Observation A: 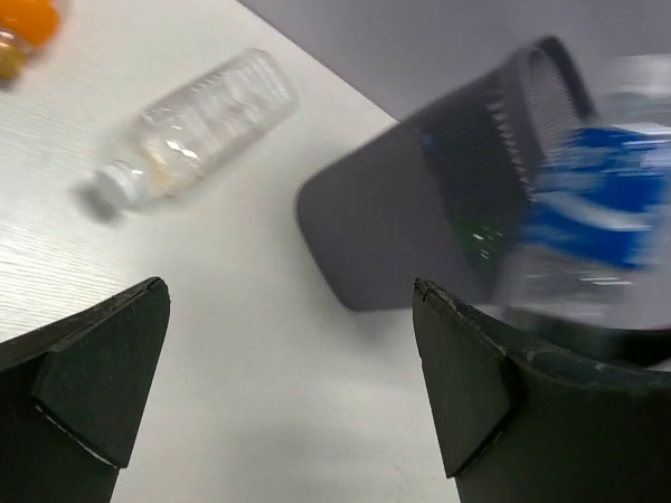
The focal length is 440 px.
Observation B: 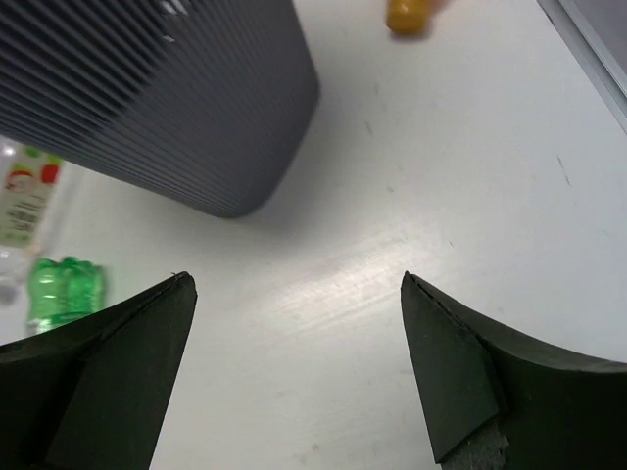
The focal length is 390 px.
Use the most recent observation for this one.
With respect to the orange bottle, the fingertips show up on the left side of the frame.
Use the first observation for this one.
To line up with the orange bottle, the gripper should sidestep left.
